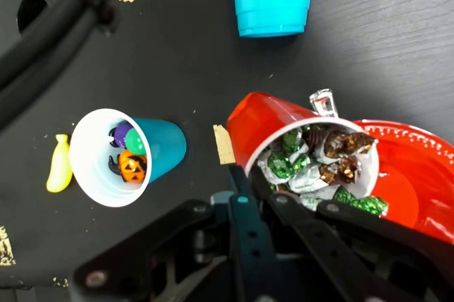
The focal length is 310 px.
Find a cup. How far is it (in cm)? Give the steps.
Pixel: (114, 192)
Opposite edges: (114, 206), (134, 118)
Span in the image = sqrt((134 - 114)^2 + (206 - 118)^2) = 90 px
Physical span: about 9.2 cm
Distance = focal length * physical span / span in the image = 310 * 9.2 / 90 = 31.7 cm
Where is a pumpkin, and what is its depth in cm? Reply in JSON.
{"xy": [131, 168], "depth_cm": 33.4}
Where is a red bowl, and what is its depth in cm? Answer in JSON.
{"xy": [415, 180], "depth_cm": 28.2}
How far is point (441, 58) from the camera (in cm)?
27.8
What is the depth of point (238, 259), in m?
0.087
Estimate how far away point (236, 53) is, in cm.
35.6
